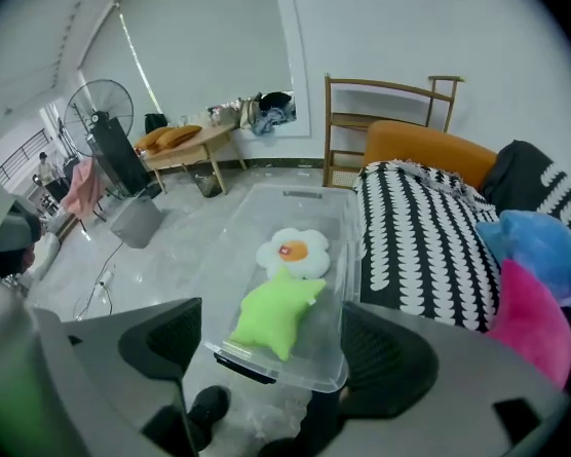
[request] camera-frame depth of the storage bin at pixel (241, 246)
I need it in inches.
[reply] Depth: 25.0 inches.
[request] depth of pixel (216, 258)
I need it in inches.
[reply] Depth: 19.0 inches.
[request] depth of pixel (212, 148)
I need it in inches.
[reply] Depth: 39.9 inches.
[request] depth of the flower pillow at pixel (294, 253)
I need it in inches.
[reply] Depth: 28.3 inches.
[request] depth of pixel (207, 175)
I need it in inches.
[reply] Depth: 45.9 inches.
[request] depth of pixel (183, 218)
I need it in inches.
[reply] Depth: 43.2 inches.
